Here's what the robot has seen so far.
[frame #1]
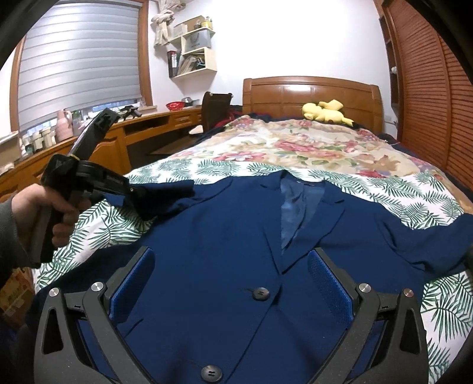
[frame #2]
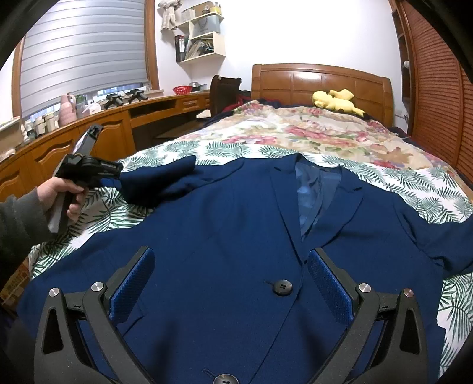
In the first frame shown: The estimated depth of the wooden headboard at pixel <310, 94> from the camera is 146.6 cm.
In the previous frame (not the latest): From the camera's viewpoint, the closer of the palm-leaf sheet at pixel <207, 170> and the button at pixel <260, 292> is the button.
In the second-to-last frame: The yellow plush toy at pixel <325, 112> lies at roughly 133.6 cm from the camera.
